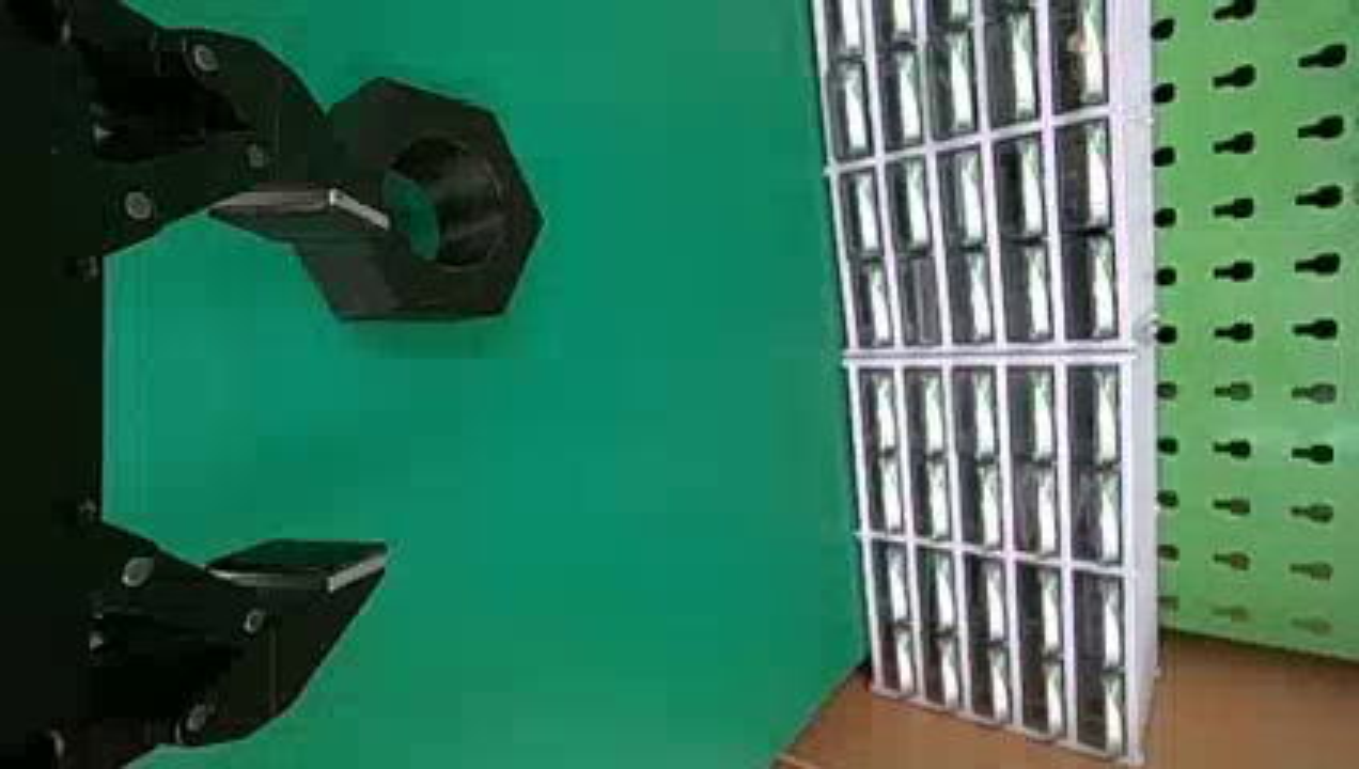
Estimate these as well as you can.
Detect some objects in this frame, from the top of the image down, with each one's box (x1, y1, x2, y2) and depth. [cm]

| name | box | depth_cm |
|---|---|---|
| green pegboard | [1154, 0, 1359, 660] | 52.7 |
| white drawer organizer | [814, 0, 1157, 763] | 51.2 |
| green pegboard | [109, 0, 865, 769] | 40.0 |
| black hex nut | [304, 80, 542, 320] | 28.1 |

